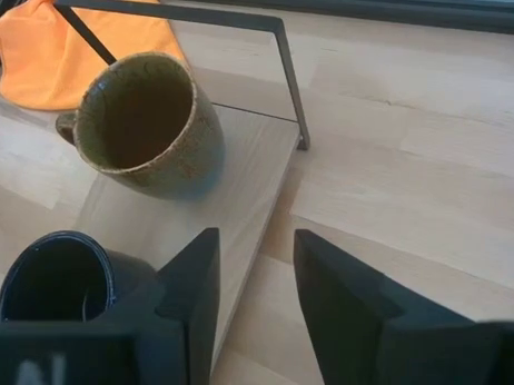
**Question:** Need depth of the handle seen at (x=67, y=118) from the camera.
**Answer:** About 0.301 meters.

**Question:** The brown mug sideways from the fingers: how far?
**Answer:** Left: 0.092 meters.

**Question:** wrist camera vertical offset from the tool axis to the handle seen at (x=67, y=118)
**Answer:** Up: 0.002 meters.

**Question:** Tell me whether the handle seen at (x=67, y=118) is left or right of the end effector.
**Answer:** Left.

**Question:** How far ahead of the fingertips, in the direction they point, is the brown mug?
**Answer:** About 0.229 meters.

